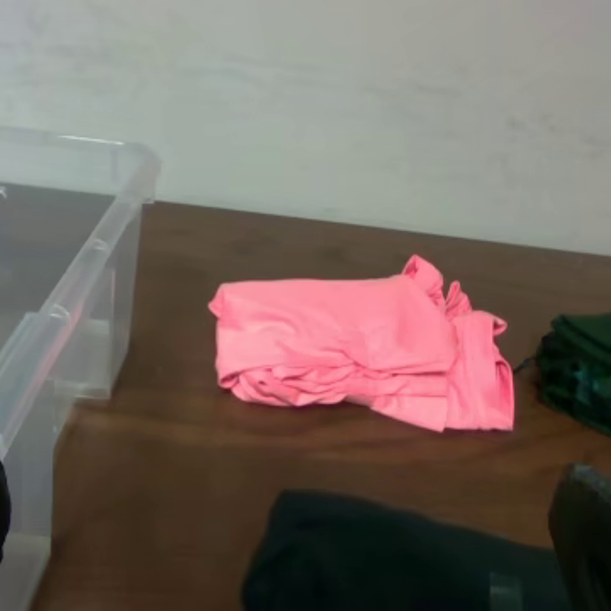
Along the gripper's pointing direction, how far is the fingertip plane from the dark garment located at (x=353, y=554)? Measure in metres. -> approximately 0.107 m
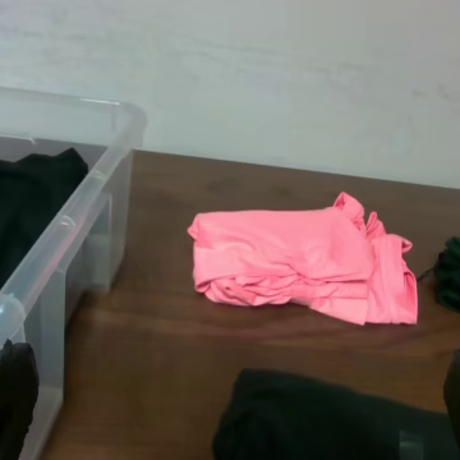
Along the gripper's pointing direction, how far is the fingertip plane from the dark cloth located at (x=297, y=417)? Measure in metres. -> approximately 0.108 m
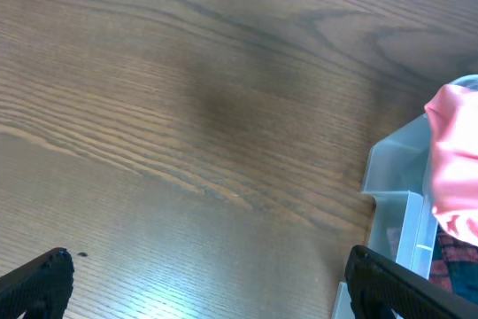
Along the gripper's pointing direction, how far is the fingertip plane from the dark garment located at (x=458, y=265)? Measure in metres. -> approximately 0.112 m
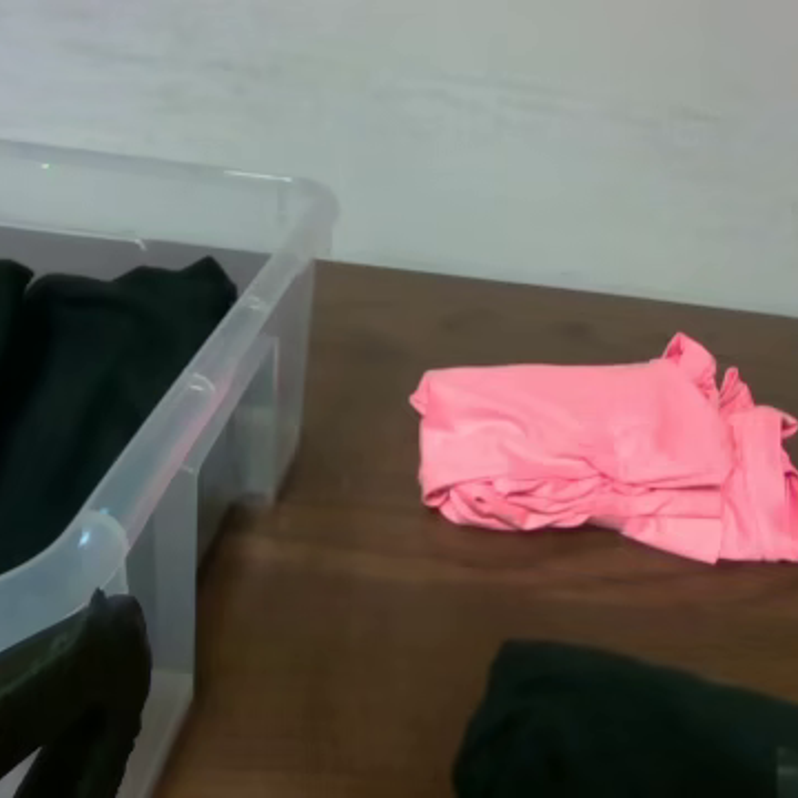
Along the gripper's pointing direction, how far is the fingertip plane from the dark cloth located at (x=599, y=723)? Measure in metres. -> approximately 0.106 m
